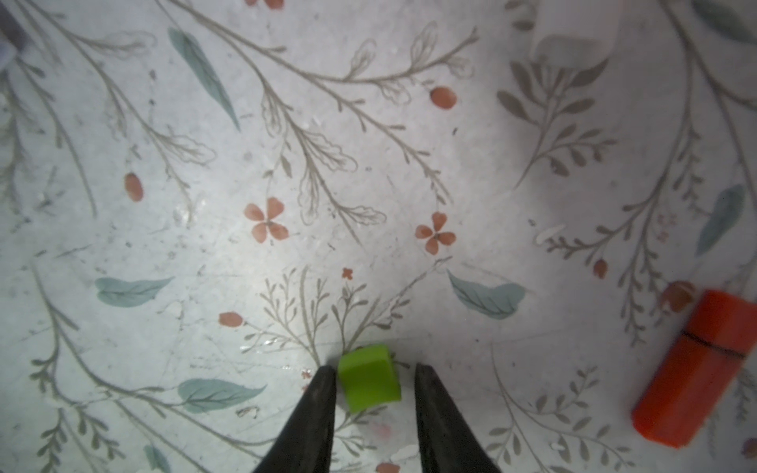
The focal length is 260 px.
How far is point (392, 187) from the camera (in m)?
0.084
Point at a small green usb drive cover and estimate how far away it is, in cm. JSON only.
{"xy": [368, 382], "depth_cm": 8.9}
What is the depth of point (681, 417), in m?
0.094
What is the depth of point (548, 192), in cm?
8.5
